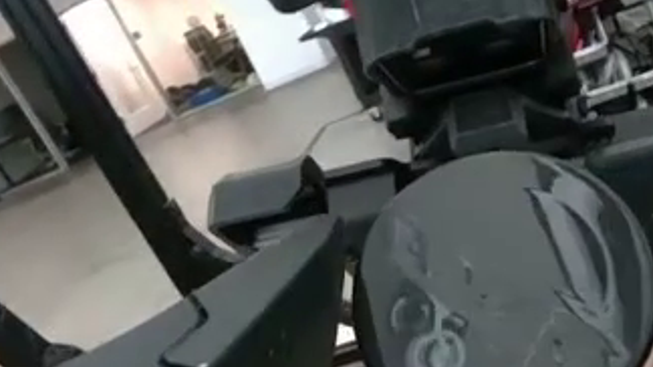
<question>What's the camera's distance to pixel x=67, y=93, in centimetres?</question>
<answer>69.5</answer>
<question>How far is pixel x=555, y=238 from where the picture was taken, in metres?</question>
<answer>0.084</answer>
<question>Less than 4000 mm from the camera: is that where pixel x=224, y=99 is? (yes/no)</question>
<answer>No.</answer>
